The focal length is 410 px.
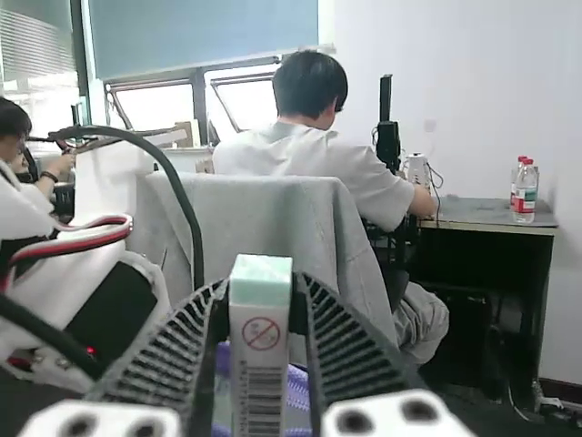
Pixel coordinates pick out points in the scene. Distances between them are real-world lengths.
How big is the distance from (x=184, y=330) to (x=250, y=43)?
237.5cm

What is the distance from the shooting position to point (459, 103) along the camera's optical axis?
1687 mm

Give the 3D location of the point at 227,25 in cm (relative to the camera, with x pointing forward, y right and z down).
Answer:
(232.7, -32.4, -106.7)

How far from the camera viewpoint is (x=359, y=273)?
2.460ft

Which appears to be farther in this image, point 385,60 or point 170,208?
point 385,60

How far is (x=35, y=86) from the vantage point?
9.232 ft

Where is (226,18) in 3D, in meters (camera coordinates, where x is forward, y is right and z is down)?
(2.325, -0.329, -1.102)

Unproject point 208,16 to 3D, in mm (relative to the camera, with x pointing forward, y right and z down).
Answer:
(2387, -442, -1142)

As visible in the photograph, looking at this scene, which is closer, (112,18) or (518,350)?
(518,350)

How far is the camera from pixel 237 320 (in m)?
0.121

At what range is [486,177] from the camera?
165.8 cm

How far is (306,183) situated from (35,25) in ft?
9.734

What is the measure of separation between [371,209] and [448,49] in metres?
1.089

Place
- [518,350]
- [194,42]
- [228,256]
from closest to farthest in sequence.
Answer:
[228,256] → [518,350] → [194,42]

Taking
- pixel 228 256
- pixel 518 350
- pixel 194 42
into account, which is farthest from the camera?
pixel 194 42

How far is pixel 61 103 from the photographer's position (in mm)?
2926

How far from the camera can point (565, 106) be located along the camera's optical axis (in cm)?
147.5

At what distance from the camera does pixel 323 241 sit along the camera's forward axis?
71.7 cm

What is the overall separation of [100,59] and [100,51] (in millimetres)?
54

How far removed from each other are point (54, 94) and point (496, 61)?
2.767m

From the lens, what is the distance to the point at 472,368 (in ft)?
4.936

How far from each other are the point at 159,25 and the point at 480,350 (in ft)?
8.168

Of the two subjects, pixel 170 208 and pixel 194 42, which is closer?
pixel 170 208
